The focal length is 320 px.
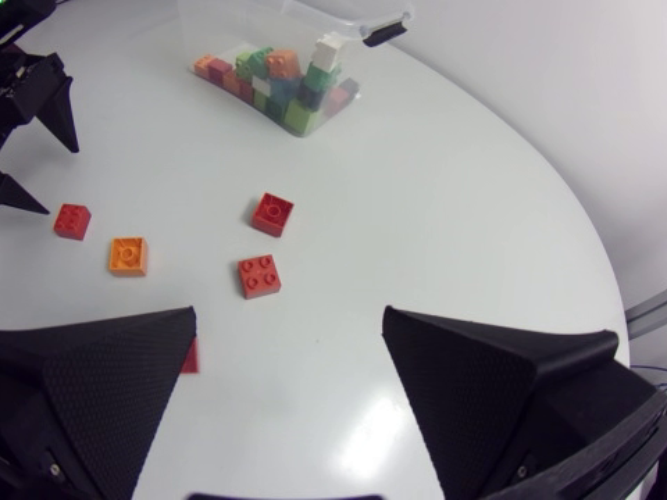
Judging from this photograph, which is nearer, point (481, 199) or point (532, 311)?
point (532, 311)

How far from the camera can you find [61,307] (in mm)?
214

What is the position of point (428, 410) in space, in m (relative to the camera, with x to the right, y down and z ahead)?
(0.031, 0.050, 0.087)

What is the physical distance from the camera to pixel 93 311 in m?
0.226

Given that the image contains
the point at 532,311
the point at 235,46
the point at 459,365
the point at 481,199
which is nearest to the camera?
the point at 459,365

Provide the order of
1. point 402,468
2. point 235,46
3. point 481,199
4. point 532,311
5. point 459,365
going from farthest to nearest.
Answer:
point 481,199 → point 532,311 → point 235,46 → point 402,468 → point 459,365

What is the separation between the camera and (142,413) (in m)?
0.071

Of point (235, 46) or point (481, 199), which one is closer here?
point (235, 46)

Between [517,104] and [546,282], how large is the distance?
39.3 centimetres

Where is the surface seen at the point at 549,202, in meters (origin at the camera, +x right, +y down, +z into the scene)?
(0.423, -0.084, 0.504)

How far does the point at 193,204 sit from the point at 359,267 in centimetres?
18.3

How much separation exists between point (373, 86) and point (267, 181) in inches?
11.15

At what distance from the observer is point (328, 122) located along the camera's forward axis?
408mm

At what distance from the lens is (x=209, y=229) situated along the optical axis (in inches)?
11.65

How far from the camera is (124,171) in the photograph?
0.292 meters

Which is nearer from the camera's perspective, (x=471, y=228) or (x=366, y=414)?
(x=366, y=414)

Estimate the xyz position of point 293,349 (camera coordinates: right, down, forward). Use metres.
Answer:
(-0.034, 0.089, 0.272)

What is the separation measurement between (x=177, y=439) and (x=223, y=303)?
0.133 m

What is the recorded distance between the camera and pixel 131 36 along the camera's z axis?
1.315 ft

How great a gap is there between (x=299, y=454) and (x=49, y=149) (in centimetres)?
46.0

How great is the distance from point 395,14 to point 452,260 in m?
0.292

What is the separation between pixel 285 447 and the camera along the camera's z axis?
23.2 centimetres

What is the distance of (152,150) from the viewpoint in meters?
0.314
